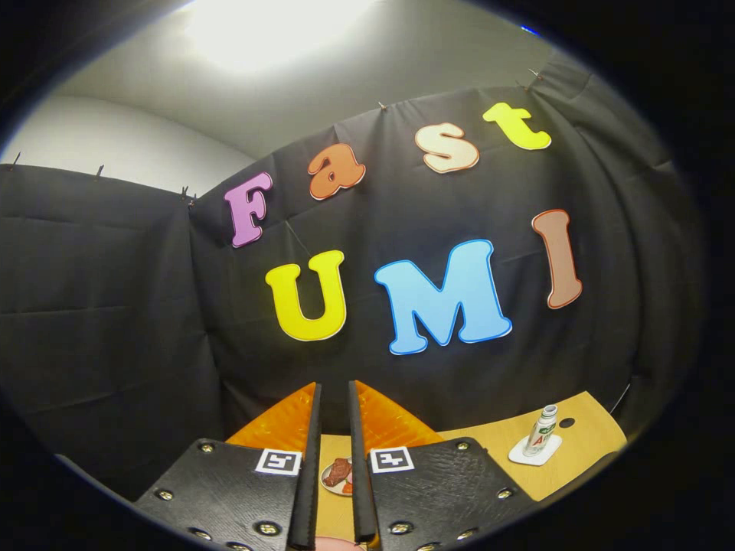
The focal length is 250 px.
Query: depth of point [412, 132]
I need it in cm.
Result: 67.6 cm
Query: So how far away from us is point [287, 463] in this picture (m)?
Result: 0.055 m
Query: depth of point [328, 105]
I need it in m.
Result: 1.640 m
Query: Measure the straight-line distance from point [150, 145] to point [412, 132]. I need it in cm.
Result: 183.2 cm
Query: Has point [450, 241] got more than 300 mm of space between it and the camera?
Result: yep
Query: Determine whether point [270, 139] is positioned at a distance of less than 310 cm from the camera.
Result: yep
